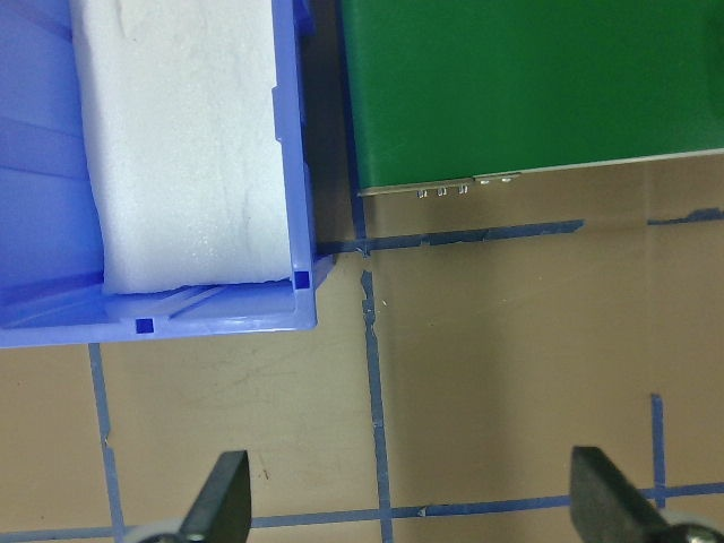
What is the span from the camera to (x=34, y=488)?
46.7 centimetres

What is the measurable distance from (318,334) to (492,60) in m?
0.25

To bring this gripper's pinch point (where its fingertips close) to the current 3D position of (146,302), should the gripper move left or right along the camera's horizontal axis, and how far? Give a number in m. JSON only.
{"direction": "left", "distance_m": 0.171}

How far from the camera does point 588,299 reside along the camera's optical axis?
440 millimetres

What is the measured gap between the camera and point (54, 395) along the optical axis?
457 millimetres

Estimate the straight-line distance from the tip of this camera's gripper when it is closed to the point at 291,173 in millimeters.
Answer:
187

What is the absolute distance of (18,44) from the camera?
34.5 centimetres

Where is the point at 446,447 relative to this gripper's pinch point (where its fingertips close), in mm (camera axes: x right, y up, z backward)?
(58, -94, -296)

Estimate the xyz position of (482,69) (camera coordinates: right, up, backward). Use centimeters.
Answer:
(7.9, 13.7, -35.3)

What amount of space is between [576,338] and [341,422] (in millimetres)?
213

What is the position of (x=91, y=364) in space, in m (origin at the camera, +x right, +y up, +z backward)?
(-0.237, -0.079, -0.454)

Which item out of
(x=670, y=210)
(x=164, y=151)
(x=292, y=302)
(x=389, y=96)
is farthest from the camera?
(x=670, y=210)

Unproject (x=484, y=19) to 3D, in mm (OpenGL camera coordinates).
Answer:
(80, 169, -350)

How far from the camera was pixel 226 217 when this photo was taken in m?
0.41

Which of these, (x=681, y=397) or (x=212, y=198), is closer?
(x=212, y=198)

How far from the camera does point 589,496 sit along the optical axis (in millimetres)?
131

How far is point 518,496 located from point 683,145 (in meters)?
0.31

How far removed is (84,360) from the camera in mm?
454

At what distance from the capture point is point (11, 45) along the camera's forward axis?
0.34 meters

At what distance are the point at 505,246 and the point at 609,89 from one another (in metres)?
0.14

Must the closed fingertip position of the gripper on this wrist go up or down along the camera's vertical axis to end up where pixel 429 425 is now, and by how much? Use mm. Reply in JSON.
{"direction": "down", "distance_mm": 74}

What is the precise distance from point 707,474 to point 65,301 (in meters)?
0.54

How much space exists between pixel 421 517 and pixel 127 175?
37.7 centimetres

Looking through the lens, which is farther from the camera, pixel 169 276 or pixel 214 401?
pixel 214 401

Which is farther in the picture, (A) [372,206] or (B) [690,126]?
(A) [372,206]

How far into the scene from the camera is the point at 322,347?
1.472 feet

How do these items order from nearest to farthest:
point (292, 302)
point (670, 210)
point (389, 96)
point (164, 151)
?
point (292, 302) < point (389, 96) < point (164, 151) < point (670, 210)
